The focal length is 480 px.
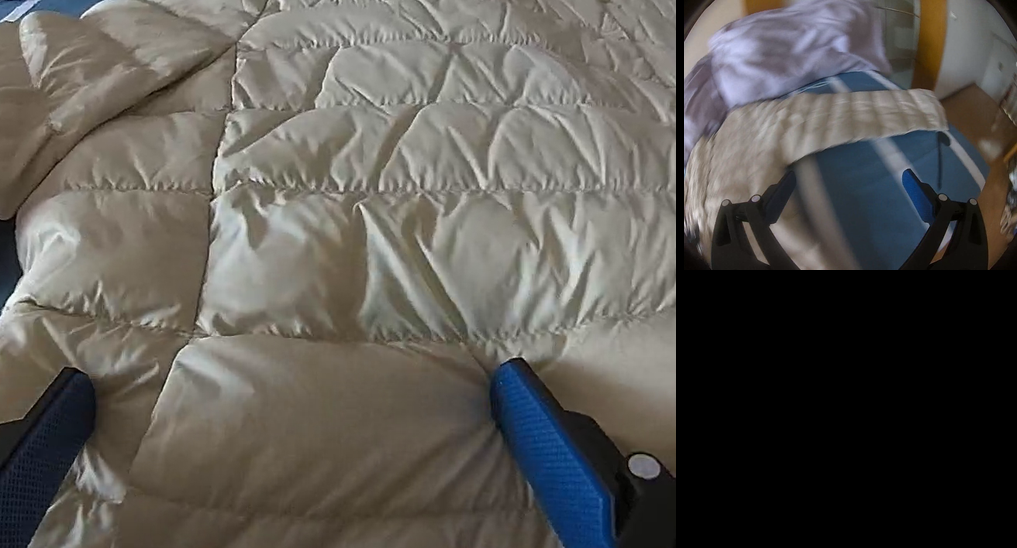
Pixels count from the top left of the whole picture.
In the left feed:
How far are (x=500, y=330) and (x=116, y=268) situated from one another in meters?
0.095

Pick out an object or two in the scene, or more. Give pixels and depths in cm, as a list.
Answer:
- puffer jacket [411, 161]: 13.2 cm

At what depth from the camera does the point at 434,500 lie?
0.086 meters

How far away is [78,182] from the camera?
0.131 m

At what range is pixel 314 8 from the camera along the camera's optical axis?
0.647 feet

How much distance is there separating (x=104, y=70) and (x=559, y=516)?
20.7 centimetres

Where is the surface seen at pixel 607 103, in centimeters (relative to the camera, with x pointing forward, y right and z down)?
(15.3, 10.4, -6.2)

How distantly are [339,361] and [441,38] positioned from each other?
0.143 meters

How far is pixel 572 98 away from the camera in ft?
0.501

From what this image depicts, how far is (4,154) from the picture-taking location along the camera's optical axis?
13.1 cm

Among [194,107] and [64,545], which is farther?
[194,107]

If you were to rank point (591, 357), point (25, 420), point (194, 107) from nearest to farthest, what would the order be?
1. point (25, 420)
2. point (591, 357)
3. point (194, 107)

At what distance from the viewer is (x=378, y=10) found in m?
0.190

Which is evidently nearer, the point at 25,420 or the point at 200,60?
the point at 25,420

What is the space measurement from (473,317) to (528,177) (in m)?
0.048

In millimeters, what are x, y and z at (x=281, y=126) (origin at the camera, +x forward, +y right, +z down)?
(146, -18, -47)

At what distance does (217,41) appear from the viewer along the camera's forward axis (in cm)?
18.3

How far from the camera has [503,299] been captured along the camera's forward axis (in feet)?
0.349
